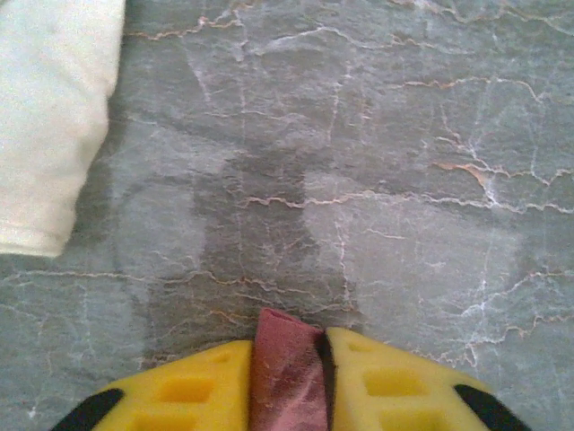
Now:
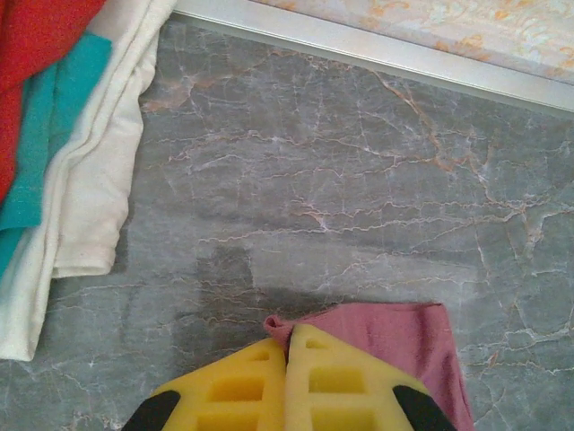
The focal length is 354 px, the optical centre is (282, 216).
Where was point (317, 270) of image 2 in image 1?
[465, 280]
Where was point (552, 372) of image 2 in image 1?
out of view
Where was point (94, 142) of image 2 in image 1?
out of view
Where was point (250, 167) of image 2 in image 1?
[364, 59]
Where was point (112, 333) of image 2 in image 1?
[73, 361]
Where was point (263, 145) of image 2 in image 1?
[395, 15]
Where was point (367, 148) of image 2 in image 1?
out of view
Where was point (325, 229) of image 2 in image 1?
[492, 202]
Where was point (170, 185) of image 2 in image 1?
[199, 80]
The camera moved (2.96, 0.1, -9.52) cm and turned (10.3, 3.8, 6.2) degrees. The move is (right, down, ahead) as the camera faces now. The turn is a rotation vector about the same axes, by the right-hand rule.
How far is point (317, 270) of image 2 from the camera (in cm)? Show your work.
In image 1: (465, 280)
Lens distortion: small
With the camera's turn undone = (465, 280) rotated by (-10.3, -3.8, -6.2) degrees = (453, 326)
Disparity in x = 453 - 317 = 136 px
Pixels from centre = 453 - 282 = 171 px
Depth = (focal length × move right - pixels from centre × move ahead) / disparity = (354 × 2.96 - 171 × (-9.52)) / 136 = (1047.84 - (-1627.92)) / 136 = 2675.76 / 136 = 19.7 cm
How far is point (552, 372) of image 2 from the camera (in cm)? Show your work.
In image 1: out of view, so can't triangulate
Estimated depth ≈ 20.9 cm
